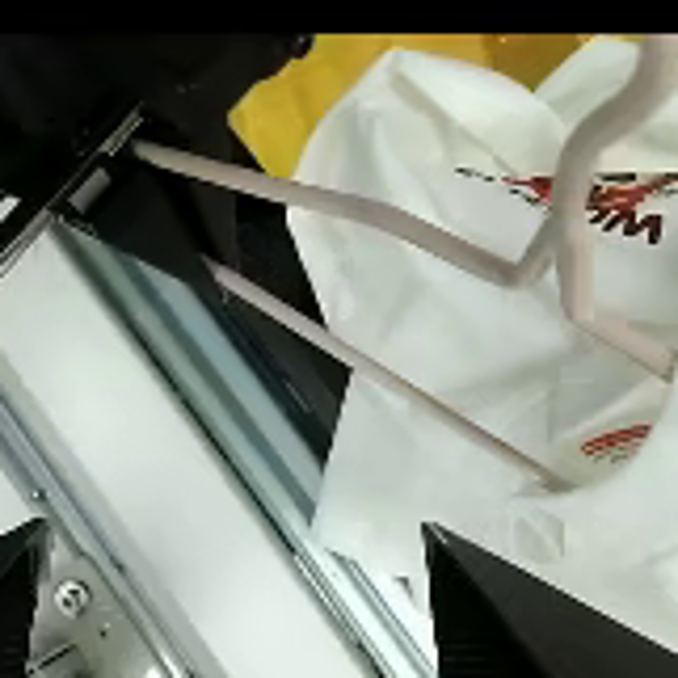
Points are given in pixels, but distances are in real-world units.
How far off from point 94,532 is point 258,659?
0.114 m

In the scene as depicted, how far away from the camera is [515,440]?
17.59 inches

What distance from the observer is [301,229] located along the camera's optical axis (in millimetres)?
465

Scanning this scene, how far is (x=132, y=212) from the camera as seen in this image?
0.902 feet

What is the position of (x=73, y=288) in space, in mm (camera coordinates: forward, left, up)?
(529, 147, 29)

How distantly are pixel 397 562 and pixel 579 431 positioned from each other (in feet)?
0.344

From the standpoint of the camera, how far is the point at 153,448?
0.514 meters

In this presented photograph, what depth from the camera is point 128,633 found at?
499 millimetres

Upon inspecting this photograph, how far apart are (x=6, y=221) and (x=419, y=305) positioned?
0.772 ft

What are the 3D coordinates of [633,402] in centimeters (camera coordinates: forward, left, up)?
(42.2, -12.3, -2.7)

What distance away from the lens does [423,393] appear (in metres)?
0.452

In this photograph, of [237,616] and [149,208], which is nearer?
[149,208]

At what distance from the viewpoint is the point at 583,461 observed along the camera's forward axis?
0.429 metres

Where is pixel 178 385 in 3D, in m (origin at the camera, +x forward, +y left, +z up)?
(0.513, 0.086, -0.024)

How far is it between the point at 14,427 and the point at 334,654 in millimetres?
217

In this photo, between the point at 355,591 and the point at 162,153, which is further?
the point at 355,591

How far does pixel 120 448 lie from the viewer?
51.8 cm

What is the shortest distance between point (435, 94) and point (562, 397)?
14.1 centimetres

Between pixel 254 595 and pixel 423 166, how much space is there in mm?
232

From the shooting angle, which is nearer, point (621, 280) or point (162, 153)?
point (162, 153)

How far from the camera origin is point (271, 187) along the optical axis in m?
0.249
